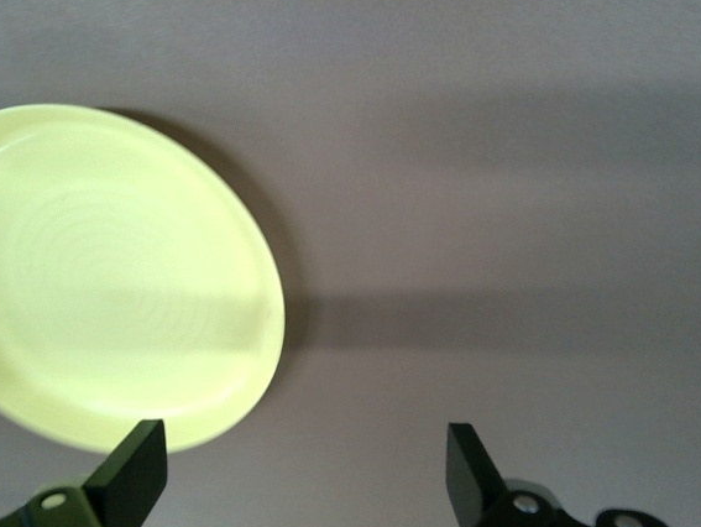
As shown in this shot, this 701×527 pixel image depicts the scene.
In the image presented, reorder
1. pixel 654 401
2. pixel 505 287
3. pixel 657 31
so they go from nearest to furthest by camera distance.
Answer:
pixel 657 31
pixel 505 287
pixel 654 401

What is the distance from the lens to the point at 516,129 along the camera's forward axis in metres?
0.20

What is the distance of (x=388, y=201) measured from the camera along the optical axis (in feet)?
0.71

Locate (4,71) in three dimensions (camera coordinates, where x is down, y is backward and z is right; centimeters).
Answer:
(-8.3, -20.2, -14.9)

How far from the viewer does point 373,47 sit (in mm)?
192

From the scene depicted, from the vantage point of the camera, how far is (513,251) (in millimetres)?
223

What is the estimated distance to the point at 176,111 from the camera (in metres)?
0.20

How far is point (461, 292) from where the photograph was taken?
23.2 centimetres

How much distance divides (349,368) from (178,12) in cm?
18.2

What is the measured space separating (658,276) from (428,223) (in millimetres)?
112

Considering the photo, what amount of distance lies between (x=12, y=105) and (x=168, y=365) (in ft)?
0.47

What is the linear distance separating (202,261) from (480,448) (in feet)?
0.51

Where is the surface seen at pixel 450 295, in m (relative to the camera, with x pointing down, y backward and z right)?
(0.015, -0.233, 0.049)

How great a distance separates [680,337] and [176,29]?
27.2 centimetres

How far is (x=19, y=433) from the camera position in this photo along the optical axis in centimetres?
28.2

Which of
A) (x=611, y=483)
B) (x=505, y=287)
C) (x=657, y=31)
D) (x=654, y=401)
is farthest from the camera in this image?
(x=611, y=483)

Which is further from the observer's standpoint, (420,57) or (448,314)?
(448,314)

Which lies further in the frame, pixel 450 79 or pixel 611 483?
pixel 611 483

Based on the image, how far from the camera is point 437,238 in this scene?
222mm

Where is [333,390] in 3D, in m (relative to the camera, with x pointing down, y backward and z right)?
(0.068, -0.258, -0.009)

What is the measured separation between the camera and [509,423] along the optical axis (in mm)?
262

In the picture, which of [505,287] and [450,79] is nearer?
[450,79]

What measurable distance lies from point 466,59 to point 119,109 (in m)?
0.15
